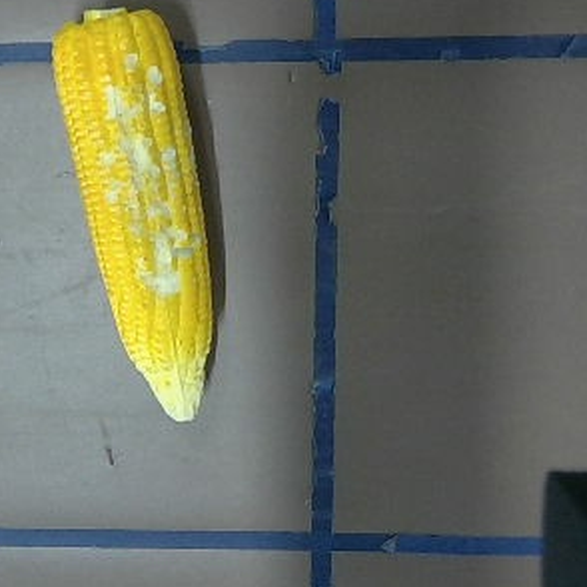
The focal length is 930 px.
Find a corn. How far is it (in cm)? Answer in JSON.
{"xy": [116, 66], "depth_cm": 36.3}
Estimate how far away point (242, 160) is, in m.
0.41
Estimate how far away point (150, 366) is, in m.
0.40
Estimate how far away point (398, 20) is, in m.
0.40
